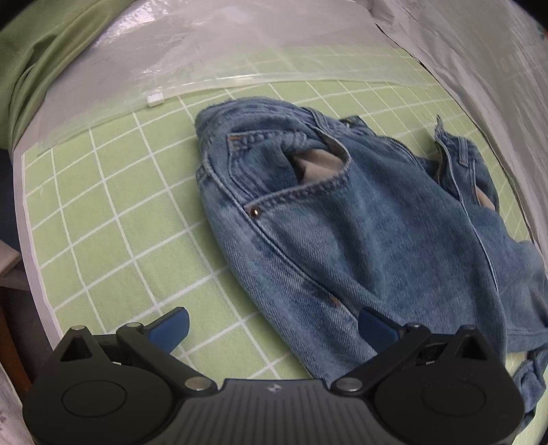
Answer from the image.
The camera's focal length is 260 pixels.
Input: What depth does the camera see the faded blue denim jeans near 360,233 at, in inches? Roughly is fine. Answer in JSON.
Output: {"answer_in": 7}
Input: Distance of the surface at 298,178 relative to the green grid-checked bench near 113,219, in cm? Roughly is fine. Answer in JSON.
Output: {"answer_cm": 14}
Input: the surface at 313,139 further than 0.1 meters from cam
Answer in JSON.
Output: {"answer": true}
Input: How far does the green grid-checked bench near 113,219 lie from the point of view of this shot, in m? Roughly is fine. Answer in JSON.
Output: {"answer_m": 0.17}
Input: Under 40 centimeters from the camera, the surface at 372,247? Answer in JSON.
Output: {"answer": true}
